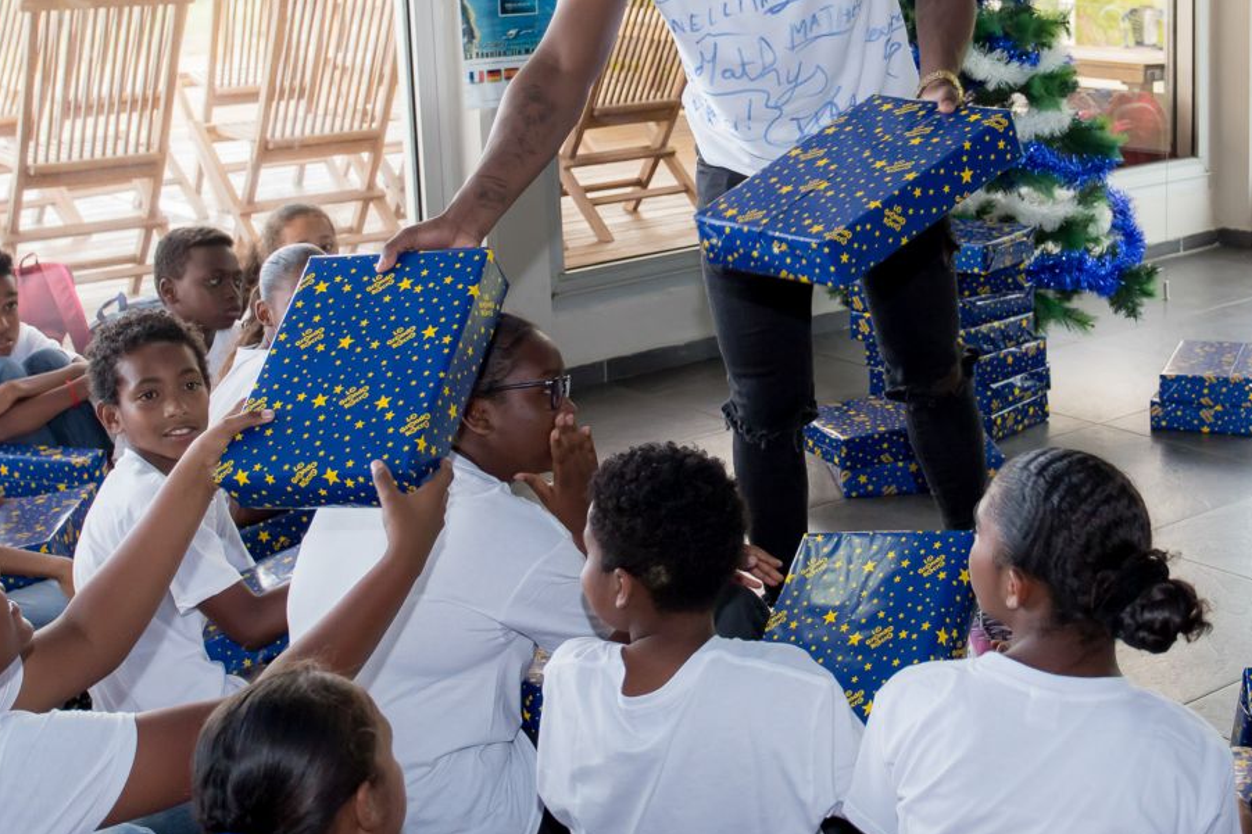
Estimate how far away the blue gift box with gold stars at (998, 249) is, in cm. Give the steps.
Edges: (956, 245), (1034, 248)
True size: about 21.7 cm
Size in the image = sqrt((1034 - 956)^2 + (248 - 245)^2) = 78 px
Focal length: about 1870 px
Depth = focal length * true size / size in the image = 1870 * 21.7 / 78 = 520.2 cm
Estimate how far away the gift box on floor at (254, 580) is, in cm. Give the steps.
Edges: (297, 547), (209, 658)
True size: about 22.3 cm
Size in the image = sqrt((297 - 209)^2 + (658 - 547)^2) = 142 px
Depth = focal length * true size / size in the image = 1870 * 22.3 / 142 = 293.7 cm
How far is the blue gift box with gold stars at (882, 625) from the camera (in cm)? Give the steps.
Edges: (765, 626), (971, 626)
True size: about 29.9 cm
Size in the image = 971 - 765 = 206 px
Depth = focal length * true size / size in the image = 1870 * 29.9 / 206 = 271.4 cm
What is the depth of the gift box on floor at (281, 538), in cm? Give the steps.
Edges: (242, 539), (314, 511)
True size: about 14.8 cm
Size in the image = sqrt((314 - 242)^2 + (539 - 511)^2) = 77 px
Depth = focal length * true size / size in the image = 1870 * 14.8 / 77 = 359.4 cm
